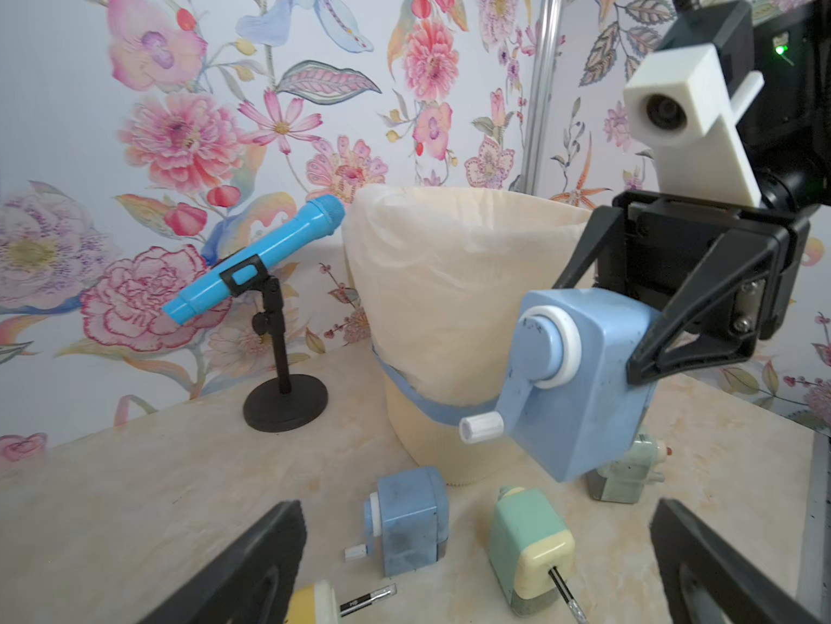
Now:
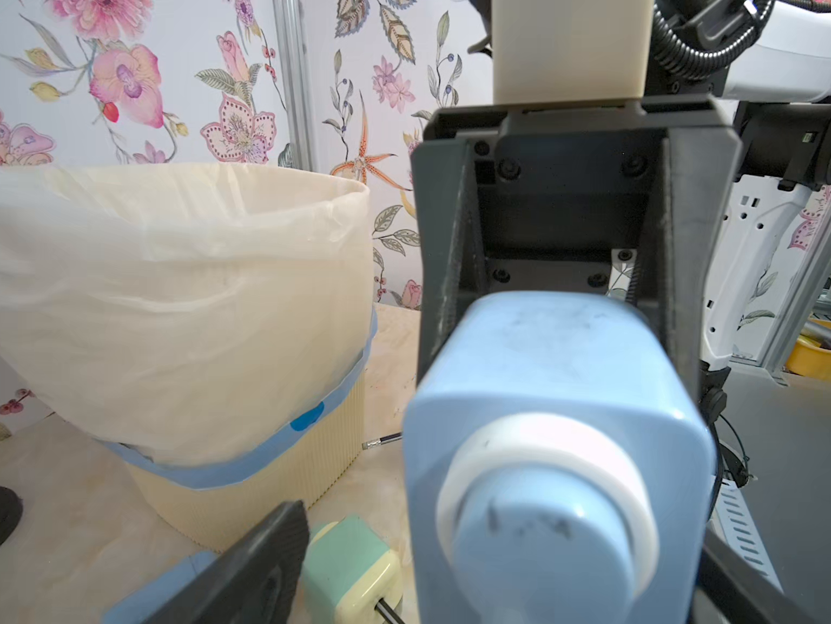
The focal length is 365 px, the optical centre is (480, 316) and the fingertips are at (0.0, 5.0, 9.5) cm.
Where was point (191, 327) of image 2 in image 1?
[470, 302]
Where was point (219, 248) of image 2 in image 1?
[507, 250]
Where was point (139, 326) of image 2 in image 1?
[445, 294]
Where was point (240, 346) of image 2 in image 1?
[492, 323]
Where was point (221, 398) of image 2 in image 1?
[469, 358]
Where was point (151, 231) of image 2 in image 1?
[473, 233]
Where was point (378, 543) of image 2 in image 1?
[558, 520]
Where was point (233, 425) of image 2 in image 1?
[470, 381]
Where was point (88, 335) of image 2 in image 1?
[417, 293]
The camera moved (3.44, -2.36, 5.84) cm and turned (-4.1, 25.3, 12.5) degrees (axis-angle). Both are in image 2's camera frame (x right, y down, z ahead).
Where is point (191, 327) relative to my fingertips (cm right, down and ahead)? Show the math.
Same point in image 1: (470, 302)
Lens distortion: small
Corrected for the turn = (470, 302) rotated by (4.1, -25.3, -12.5) degrees = (289, 294)
Disparity in x = 289 - 191 = 98 px
Pixels from centre = 289 - 480 = -191 px
Depth = (focal length * move right - pixels from centre * move ahead) / disparity = (365 * 3.44 - (-191) * 5.84) / 98 = (1255.6 - (-1115.44)) / 98 = 2371.04 / 98 = 24.2 cm
Right of the camera = (x - centre x) * depth / focal length = (191 - 480) * 24.2 / 365 = -19.2 cm
Down from the camera = (y - centre y) * depth / focal length = (327 - 316) * 24.2 / 365 = 0.7 cm
From the fingertips = (right, down, depth) - fingertips = (-19.2, 0.7, 24.2) - (0.0, 5.0, 9.5) = (-19.2, -4.3, 14.7) cm
Between the fingers? no
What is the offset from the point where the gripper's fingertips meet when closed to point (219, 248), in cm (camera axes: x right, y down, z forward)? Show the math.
Same point in image 1: (507, 250)
Lens distortion: small
Corrected for the turn = (507, 250) rotated by (4.1, -25.3, -12.5) degrees = (319, 230)
Disparity in x = 319 - 219 = 100 px
Pixels from centre = 319 - 480 = -161 px
Depth = (focal length * move right - pixels from centre * move ahead) / disparity = (365 * 3.44 - (-161) * 5.84) / 100 = (1255.6 - (-940.24)) / 100 = 2195.84 / 100 = 22.0 cm
Right of the camera: about -15.8 cm
Down from the camera: about -3.9 cm
From the fingertips = (right, down, depth) - fingertips = (-15.8, -3.9, 22.0) - (0.0, 5.0, 9.5) = (-15.8, -8.9, 12.5) cm
Between the fingers? no
